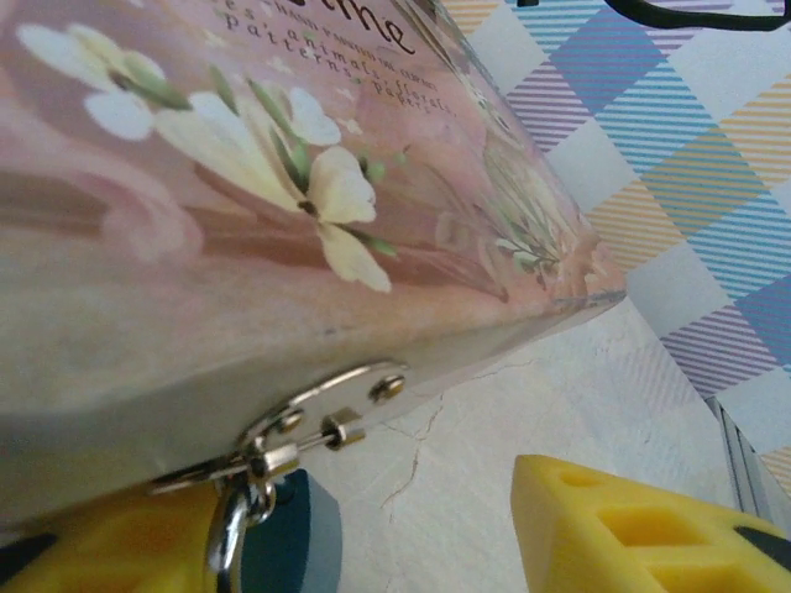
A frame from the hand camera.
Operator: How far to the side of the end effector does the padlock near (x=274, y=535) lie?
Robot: Centering the tool tip on the padlock near (x=274, y=535) calls for a sideways translation of 2.2 cm to the left.
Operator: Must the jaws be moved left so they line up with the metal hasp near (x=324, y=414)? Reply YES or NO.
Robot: YES.
